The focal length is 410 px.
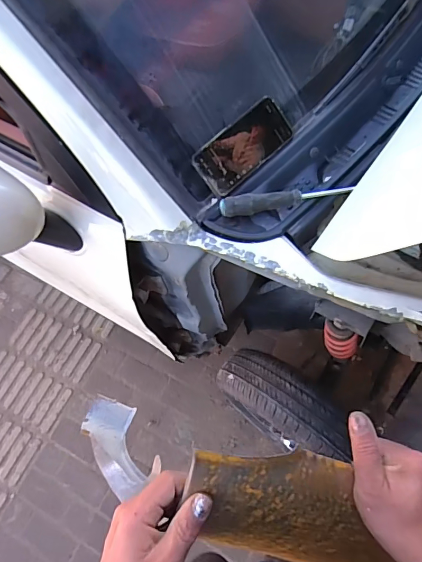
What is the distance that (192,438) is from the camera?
55.13 inches

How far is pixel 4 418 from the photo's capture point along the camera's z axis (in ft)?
5.05

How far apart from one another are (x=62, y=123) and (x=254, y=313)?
787mm

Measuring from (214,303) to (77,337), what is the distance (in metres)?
0.95

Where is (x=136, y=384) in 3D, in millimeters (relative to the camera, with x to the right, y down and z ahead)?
(-277, 384, 1521)

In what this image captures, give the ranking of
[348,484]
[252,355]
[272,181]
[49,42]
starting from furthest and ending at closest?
[252,355] > [272,181] > [49,42] > [348,484]

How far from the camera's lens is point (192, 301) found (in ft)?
2.58

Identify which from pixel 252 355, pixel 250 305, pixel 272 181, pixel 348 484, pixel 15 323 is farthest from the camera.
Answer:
pixel 15 323

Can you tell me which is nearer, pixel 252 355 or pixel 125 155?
pixel 125 155

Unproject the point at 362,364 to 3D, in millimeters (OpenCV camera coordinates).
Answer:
(532, 291, 1438)

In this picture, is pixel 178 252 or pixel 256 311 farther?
pixel 256 311

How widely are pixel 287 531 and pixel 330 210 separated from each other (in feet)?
1.38

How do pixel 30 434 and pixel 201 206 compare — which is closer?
pixel 201 206

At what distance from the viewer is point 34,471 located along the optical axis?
1.45 m

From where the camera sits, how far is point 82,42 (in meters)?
0.54

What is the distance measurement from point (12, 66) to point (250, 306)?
0.82 meters

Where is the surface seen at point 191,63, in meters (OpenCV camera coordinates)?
(-0.102, -1.117, 2.098)

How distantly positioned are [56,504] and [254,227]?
4.278ft

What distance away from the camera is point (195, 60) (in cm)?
209.4

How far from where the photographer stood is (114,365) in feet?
5.10

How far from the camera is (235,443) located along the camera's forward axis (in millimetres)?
1385

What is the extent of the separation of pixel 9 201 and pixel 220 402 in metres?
1.06

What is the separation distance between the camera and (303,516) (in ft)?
1.32
